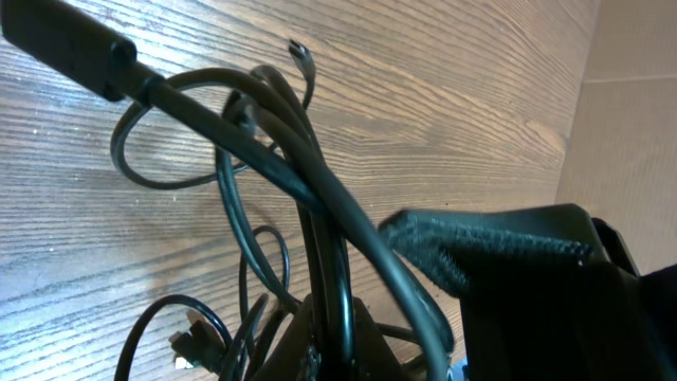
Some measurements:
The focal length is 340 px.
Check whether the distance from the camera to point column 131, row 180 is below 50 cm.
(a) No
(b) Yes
b
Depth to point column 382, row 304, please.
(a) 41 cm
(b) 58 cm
a
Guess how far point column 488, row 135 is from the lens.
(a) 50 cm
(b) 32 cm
a
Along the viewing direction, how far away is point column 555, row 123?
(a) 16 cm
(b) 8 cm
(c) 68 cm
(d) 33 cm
c
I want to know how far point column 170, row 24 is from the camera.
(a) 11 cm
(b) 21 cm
b
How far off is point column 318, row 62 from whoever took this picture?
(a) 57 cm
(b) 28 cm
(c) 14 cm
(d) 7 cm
b
